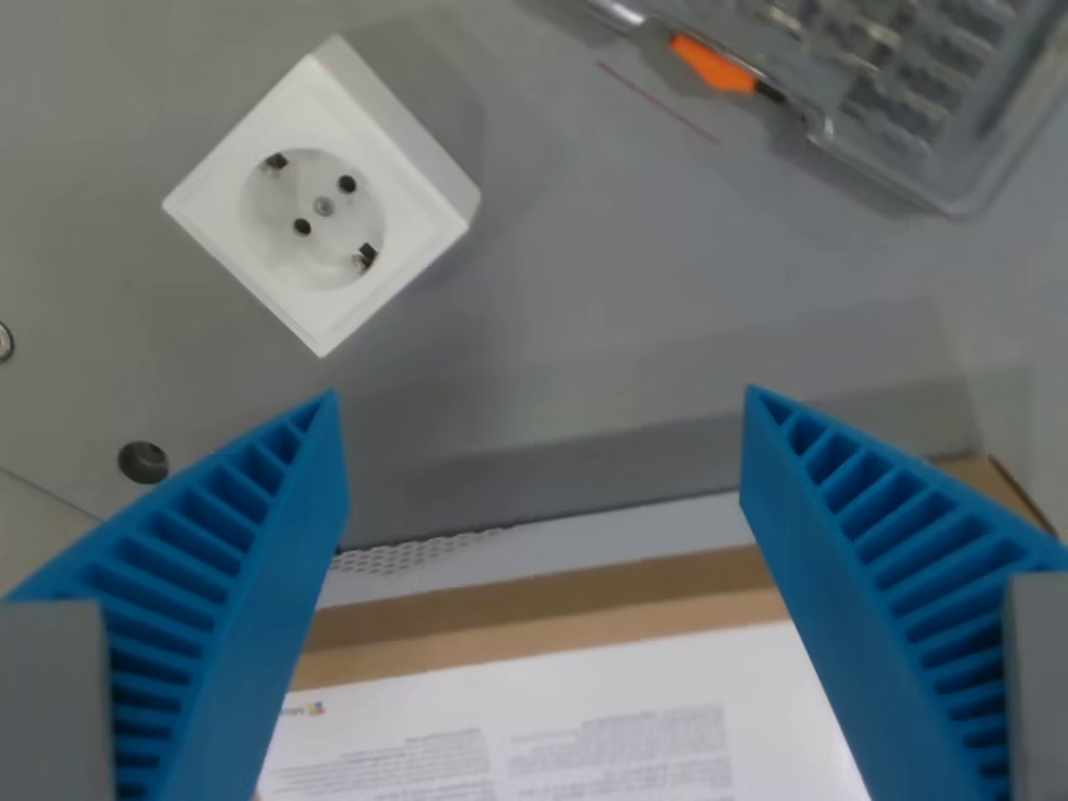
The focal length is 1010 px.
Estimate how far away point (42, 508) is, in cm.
37.1
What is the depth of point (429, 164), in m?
0.290
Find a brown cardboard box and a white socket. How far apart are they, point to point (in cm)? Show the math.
Brown cardboard box: at (613, 604), depth ≈ 32.0 cm
White socket: at (324, 229), depth ≈ 29.5 cm
Difference in the image plane ≈ 14.2 cm
Depth difference = 32.0 − 29.5 = 2.5 cm
Distance = √(difference in the image plane² + depth difference²) = √(14.2² + 2.5²) = 14.4 cm
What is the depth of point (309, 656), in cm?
32.5
